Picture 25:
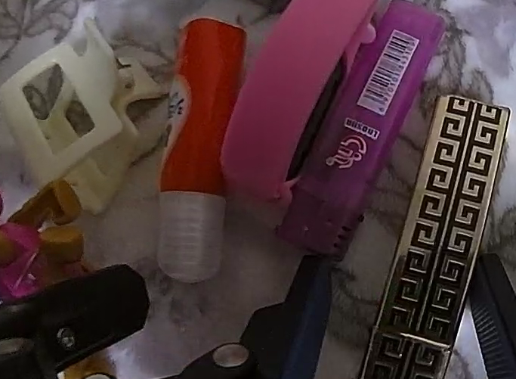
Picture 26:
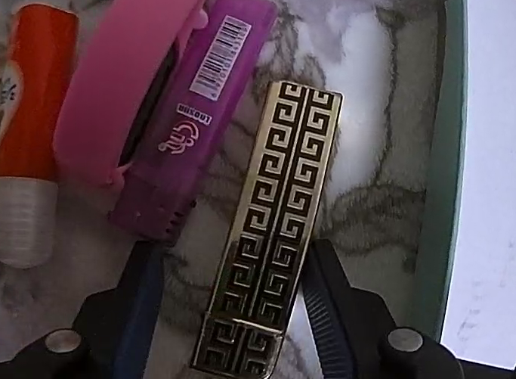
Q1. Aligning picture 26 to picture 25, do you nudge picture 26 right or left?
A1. right

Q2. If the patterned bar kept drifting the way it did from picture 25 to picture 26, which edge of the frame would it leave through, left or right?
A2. left

